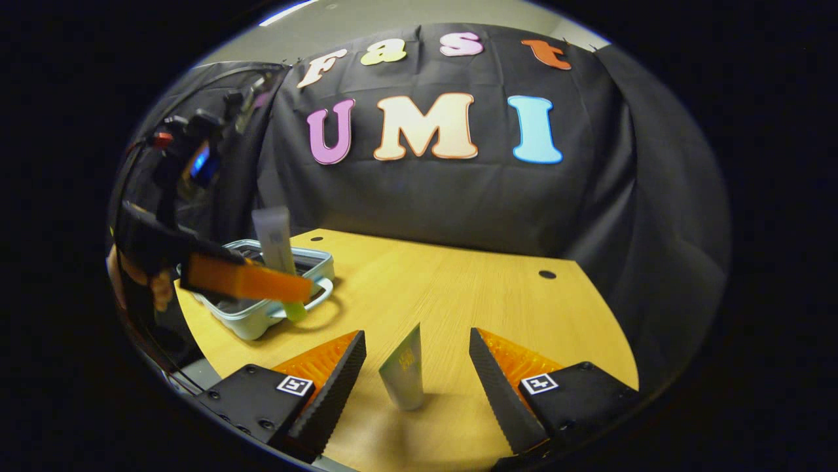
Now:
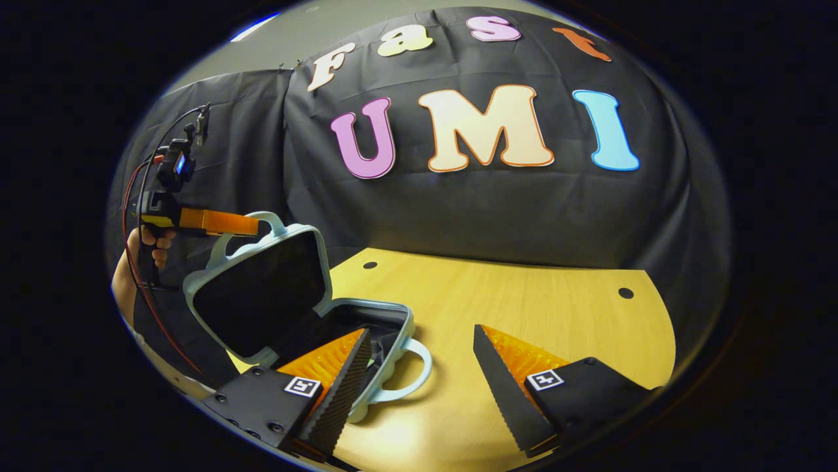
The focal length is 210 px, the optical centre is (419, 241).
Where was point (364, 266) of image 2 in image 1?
[311, 239]
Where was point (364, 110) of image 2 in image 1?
[334, 108]
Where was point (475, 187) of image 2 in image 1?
[409, 174]
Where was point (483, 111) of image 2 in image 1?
[425, 114]
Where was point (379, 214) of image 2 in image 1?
[331, 195]
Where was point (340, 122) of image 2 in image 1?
[314, 117]
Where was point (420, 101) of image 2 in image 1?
[379, 104]
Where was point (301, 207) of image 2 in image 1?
[269, 187]
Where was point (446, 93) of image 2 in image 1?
[400, 98]
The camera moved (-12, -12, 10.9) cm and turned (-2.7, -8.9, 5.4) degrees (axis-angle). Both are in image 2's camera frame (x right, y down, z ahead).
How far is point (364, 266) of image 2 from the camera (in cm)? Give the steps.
Match in image 1: (311, 239)
Lens distortion: too large to triangulate
Depth ≈ 76.4 cm
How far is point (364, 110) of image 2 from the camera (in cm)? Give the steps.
Match in image 1: (334, 108)
Lens distortion: too large to triangulate
Depth ≈ 57.8 cm
